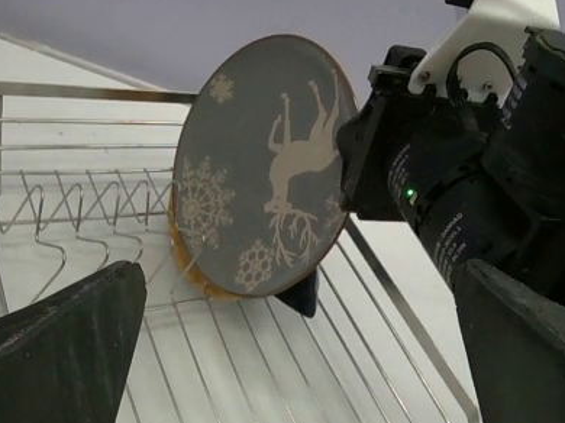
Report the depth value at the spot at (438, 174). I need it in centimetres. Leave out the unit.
25.5

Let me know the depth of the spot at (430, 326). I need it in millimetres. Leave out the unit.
633

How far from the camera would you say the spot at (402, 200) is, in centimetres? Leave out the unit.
27.5

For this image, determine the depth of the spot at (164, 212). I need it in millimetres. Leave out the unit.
600

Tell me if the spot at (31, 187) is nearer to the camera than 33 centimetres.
nope

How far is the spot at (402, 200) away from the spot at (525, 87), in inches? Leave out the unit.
3.6

